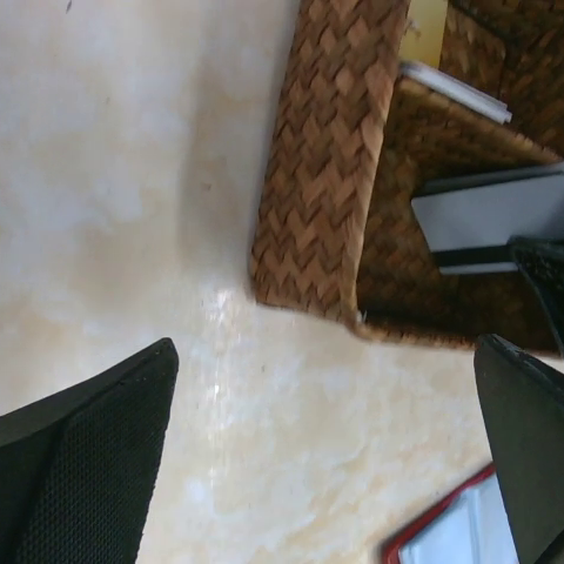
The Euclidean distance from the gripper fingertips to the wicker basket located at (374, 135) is 8.1 centimetres.
